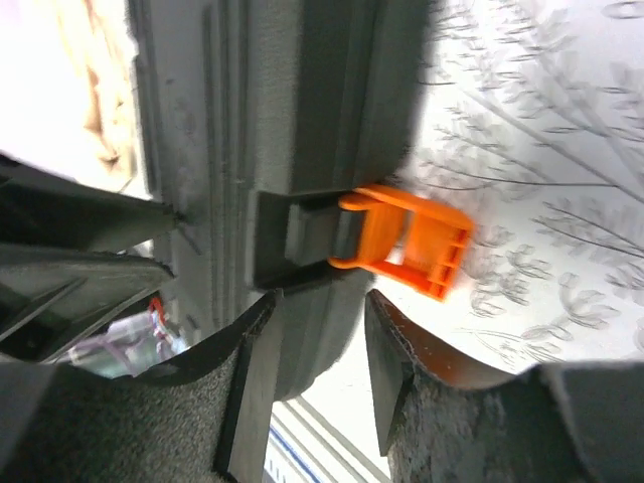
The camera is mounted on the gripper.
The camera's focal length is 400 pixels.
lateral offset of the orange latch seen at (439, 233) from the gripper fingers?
right 0.043 metres

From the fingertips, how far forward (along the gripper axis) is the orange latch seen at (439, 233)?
0.016 metres

